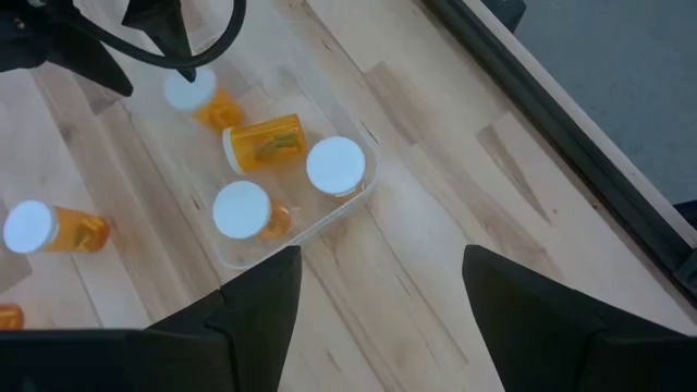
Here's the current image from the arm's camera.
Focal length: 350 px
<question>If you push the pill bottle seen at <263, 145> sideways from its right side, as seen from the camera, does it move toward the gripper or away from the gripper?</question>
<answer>away from the gripper</answer>
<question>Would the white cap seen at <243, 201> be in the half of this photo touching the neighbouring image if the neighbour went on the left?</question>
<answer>yes</answer>
